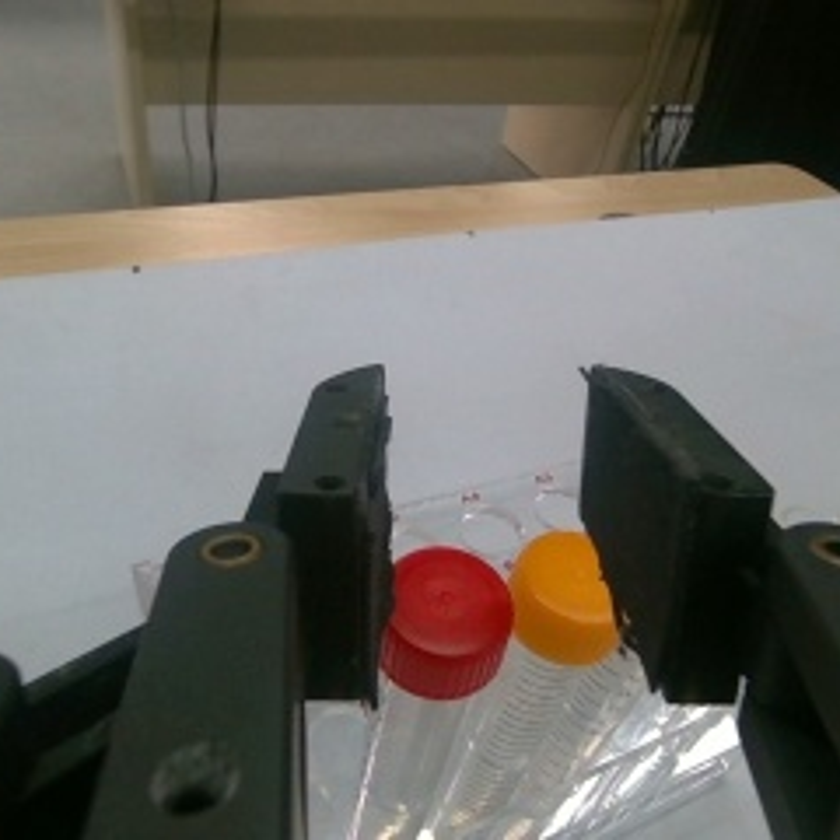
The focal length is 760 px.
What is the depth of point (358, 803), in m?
0.146
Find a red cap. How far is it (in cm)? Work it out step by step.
Location: (449, 631)
Endpoints: (435, 699), (461, 554)
Size in pixels = sqrt((461 - 435)^2 + (699 - 554)^2) = 147 px
Real size ≈ 2.1 cm
Distance from the camera = focal length * real size / size in pixels = 760 * 2.1 / 147 = 10.9 cm
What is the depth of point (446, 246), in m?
0.456
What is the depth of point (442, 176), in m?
2.120
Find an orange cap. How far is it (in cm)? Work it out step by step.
Location: (561, 593)
Endpoints: (553, 533), (570, 664)
Size in pixels = sqrt((570 - 553)^2 + (664 - 533)^2) = 132 px
Real size ≈ 2.2 cm
Distance from the camera = focal length * real size / size in pixels = 760 * 2.2 / 132 = 12.7 cm
